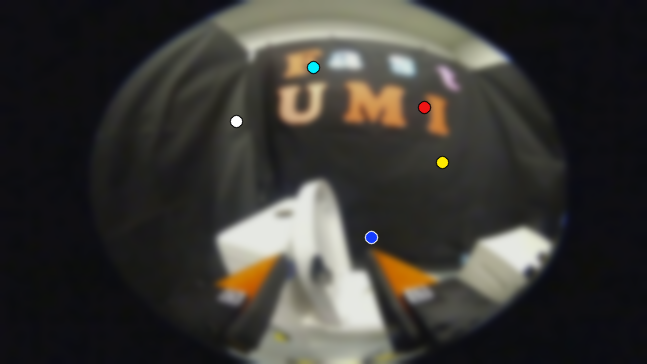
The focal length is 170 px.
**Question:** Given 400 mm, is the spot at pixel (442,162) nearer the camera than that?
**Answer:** no

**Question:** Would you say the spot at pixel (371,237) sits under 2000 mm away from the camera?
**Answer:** yes

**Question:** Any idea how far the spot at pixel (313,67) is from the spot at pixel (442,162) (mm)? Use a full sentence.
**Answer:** From the spot at pixel (313,67) to the spot at pixel (442,162) it is 1116 mm.

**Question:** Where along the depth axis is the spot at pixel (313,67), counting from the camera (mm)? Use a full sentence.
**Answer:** Measured from the camera, the spot at pixel (313,67) is 832 mm away.

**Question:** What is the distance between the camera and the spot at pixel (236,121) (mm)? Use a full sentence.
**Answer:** The camera is separated from the spot at pixel (236,121) by 898 mm.

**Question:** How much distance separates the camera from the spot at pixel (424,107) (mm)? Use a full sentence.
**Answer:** The depth at the spot at pixel (424,107) is 798 mm.

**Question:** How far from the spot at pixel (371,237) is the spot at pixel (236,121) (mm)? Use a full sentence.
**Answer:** As the crow flies, the spot at pixel (236,121) to the spot at pixel (371,237) is 1296 mm.

